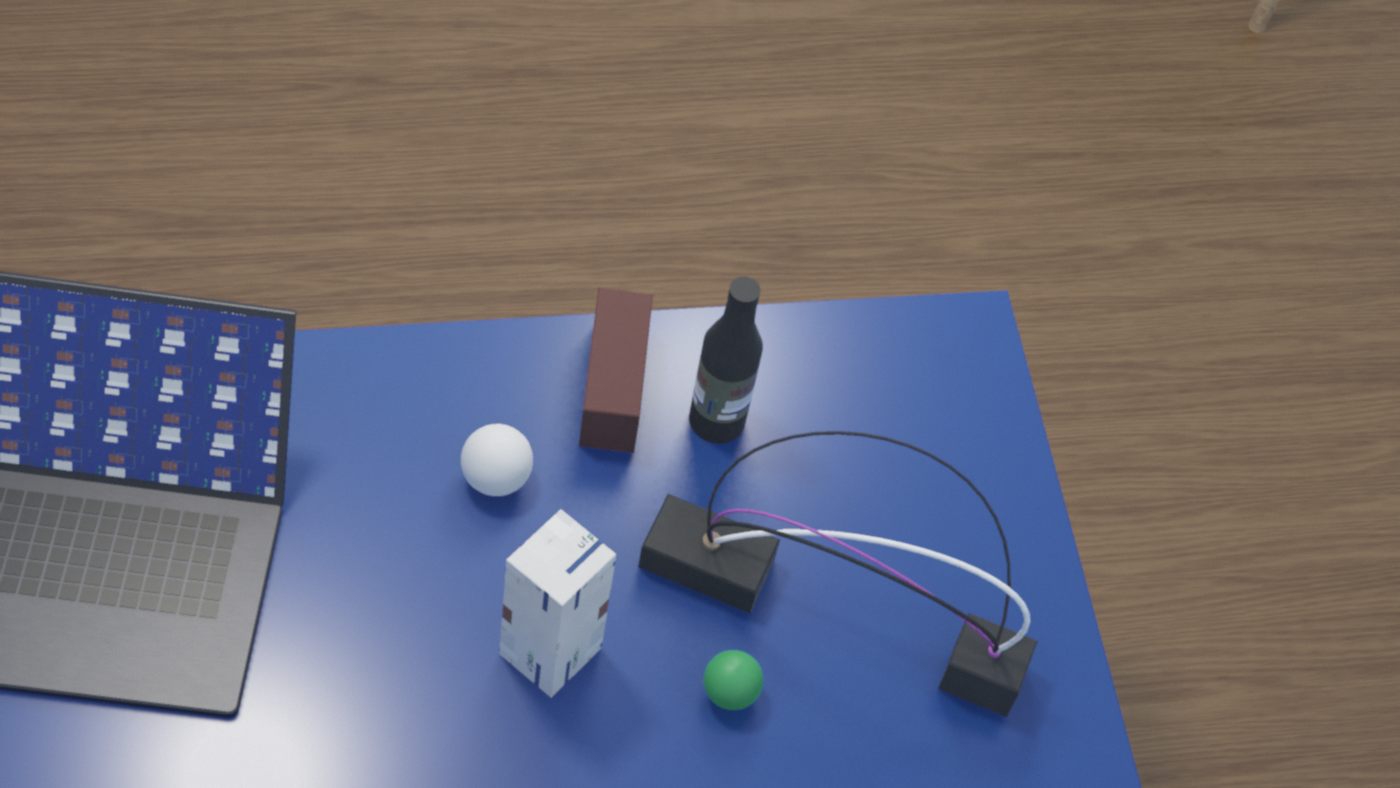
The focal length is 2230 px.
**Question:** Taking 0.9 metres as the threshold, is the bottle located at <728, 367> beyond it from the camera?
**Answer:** yes

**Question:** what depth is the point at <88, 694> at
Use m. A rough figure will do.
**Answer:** 2.1

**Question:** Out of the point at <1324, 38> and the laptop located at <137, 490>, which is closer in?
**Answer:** laptop located at <137, 490>

